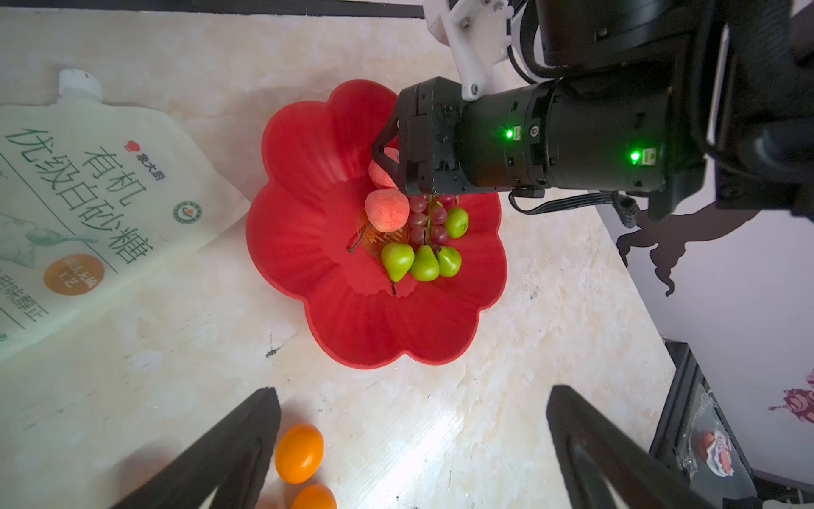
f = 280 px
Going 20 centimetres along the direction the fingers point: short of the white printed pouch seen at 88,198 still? Nope
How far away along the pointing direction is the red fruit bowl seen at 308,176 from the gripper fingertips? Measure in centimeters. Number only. 19.4
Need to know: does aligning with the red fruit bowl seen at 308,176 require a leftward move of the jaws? Yep
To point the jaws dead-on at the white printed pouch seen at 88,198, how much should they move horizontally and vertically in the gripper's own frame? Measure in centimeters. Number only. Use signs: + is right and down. [-21.2, -2.7]
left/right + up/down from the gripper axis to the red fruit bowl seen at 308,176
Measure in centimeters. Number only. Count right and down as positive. [-8.9, -2.2]
